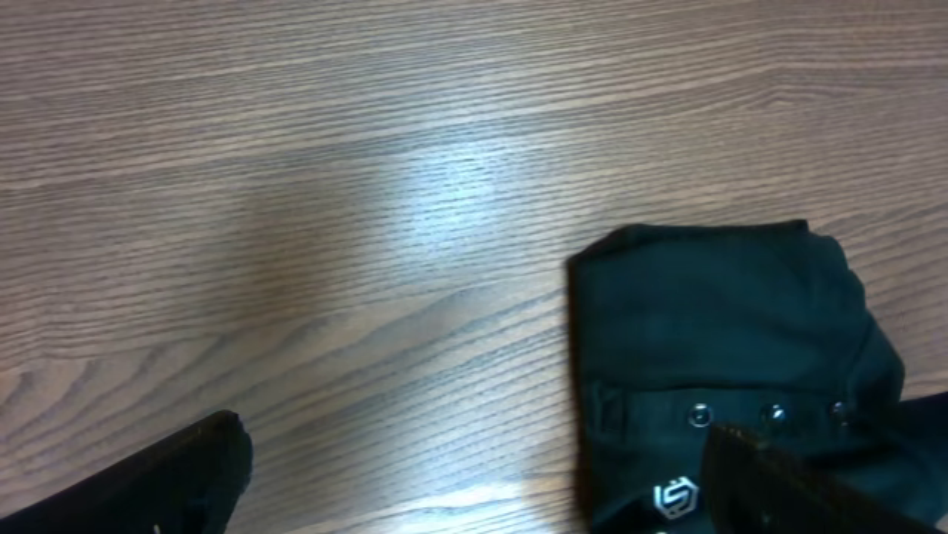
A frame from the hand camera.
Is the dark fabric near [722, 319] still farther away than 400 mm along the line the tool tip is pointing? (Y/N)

N

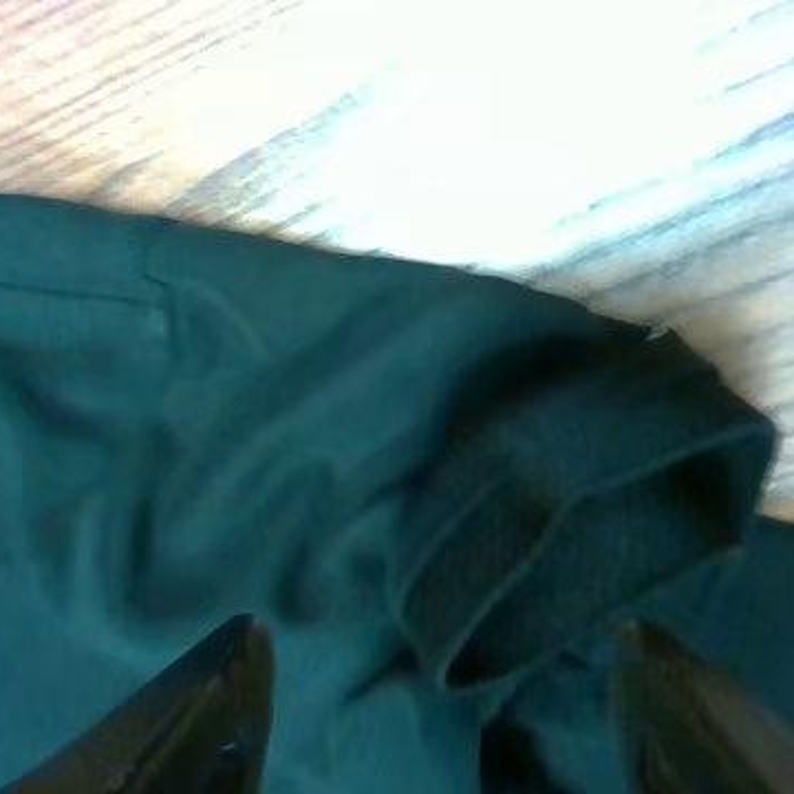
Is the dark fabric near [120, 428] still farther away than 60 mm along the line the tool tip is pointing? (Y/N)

Y

